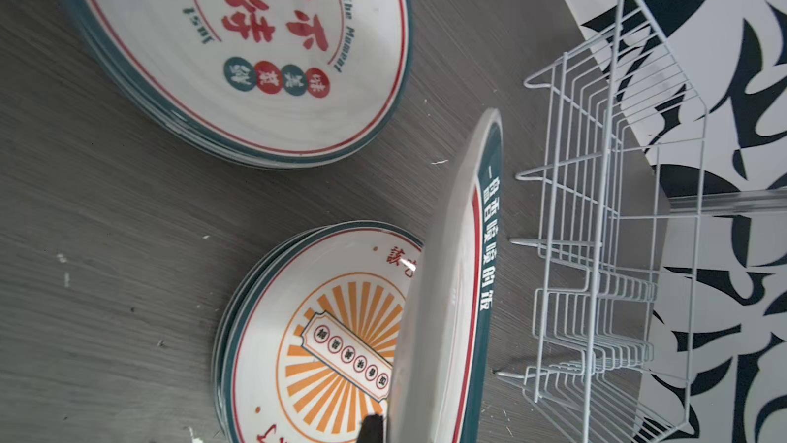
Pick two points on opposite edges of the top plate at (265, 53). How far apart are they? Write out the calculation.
Actual size ≈ 17.3 cm
Edge pixels: (116, 64), (407, 64)
Apparent size = 407 - 116 = 291 px
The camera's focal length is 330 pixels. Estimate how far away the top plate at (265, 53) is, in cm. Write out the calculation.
Depth = focal length · actual size / apparent size = 330 · 17.3 / 291 = 19.6 cm
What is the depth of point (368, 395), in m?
0.239
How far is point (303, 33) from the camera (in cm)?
21.4
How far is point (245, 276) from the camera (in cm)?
22.8
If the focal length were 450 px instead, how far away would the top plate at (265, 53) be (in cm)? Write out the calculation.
Depth = focal length · actual size / apparent size = 450 · 17.3 / 291 = 26.8 cm
